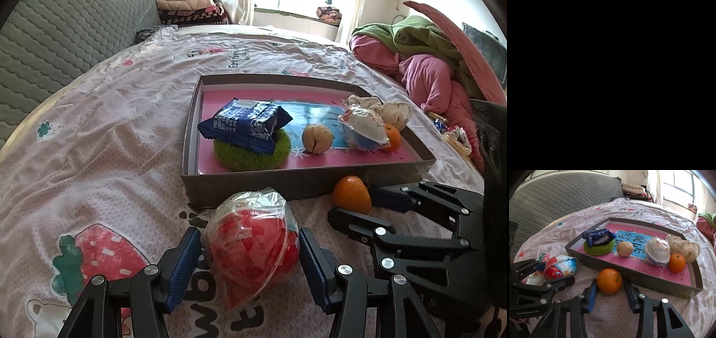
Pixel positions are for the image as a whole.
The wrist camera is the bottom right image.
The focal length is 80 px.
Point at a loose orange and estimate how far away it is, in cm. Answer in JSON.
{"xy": [609, 280], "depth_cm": 10.1}
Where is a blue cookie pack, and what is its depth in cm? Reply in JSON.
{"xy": [598, 238], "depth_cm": 15.9}
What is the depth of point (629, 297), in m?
0.083
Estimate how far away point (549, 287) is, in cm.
7.3
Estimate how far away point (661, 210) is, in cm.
52.6
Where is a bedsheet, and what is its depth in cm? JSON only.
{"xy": [547, 237], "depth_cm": 27.8}
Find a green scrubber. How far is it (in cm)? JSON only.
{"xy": [599, 248], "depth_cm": 16.4}
